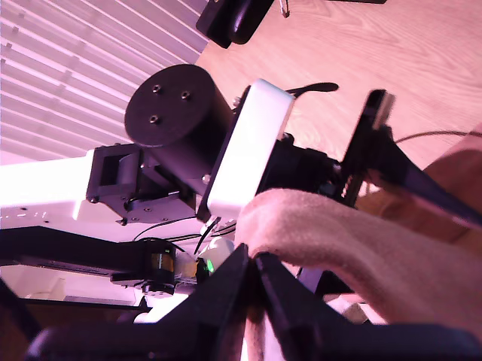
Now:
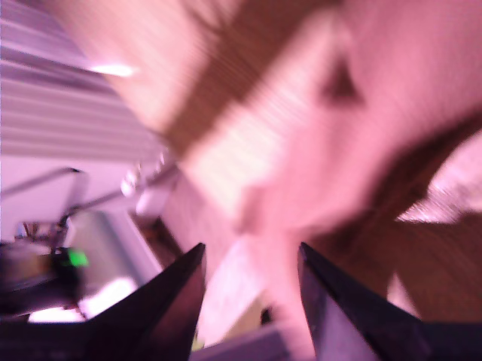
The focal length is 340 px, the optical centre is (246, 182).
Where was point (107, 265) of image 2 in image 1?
hidden
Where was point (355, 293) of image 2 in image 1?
on the gripper
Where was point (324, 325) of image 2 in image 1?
on the gripper
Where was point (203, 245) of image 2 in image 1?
on the gripper
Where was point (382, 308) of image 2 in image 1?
on the gripper
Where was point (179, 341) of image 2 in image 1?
on the gripper
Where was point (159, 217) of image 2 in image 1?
hidden
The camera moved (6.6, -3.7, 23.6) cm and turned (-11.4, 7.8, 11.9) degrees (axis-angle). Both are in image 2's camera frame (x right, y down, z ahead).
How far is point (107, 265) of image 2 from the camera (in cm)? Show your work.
In image 1: hidden, so can't triangulate
Estimated depth ≈ 36.4 cm
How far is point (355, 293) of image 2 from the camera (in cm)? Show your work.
In image 1: it moves with the camera, so can't triangulate
Estimated depth ≈ 9.1 cm
